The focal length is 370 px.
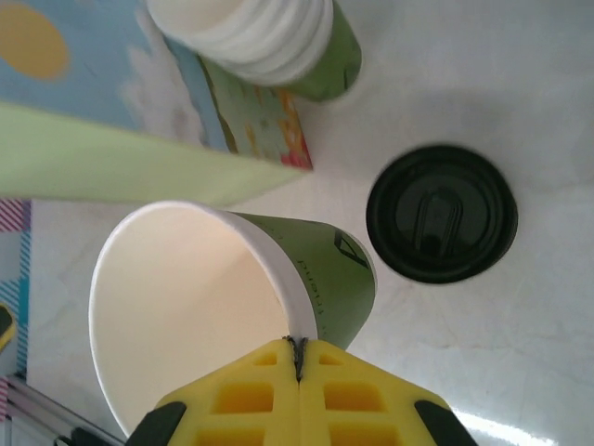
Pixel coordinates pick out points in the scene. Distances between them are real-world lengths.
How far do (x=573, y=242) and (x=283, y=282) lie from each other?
10.04 inches

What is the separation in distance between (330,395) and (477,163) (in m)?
0.20

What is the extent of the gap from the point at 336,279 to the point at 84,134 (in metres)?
0.14

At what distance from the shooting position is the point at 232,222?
0.333 ft

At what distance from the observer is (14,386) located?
0.64 m

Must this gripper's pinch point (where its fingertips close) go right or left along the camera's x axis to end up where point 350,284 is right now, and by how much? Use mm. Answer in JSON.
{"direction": "right", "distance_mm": 20}

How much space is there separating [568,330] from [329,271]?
233mm

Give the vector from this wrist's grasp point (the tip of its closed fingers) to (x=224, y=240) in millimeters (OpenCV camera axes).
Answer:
(-30, -28, 61)

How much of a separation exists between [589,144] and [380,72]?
16.4 centimetres

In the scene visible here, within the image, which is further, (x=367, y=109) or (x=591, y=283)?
(x=367, y=109)

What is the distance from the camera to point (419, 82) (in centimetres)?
30.2

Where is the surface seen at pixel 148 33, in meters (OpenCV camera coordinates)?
(-0.082, -0.109, 0.207)

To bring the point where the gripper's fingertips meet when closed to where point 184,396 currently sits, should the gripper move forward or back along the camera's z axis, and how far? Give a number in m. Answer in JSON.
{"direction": "back", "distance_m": 0.028}

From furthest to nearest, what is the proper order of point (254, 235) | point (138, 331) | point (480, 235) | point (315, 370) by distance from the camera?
point (480, 235) > point (138, 331) > point (254, 235) > point (315, 370)

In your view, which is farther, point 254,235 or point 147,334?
point 147,334

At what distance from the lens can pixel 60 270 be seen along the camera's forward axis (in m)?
0.57

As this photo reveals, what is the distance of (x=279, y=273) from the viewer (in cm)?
9.6

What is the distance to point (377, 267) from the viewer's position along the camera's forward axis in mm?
322

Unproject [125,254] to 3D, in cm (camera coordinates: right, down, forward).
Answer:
(-6.0, 1.1, 13.1)

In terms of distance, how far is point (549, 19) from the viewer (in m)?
0.26

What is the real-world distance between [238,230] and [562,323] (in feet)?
0.88

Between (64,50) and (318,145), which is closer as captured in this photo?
(64,50)

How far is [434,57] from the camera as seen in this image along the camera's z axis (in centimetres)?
29.6

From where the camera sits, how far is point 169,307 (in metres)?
0.15

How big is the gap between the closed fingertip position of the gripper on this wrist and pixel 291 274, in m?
0.02

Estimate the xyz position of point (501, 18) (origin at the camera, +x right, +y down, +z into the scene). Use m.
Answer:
(0.158, -0.155, 0.273)

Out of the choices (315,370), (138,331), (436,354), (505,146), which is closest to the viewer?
(315,370)
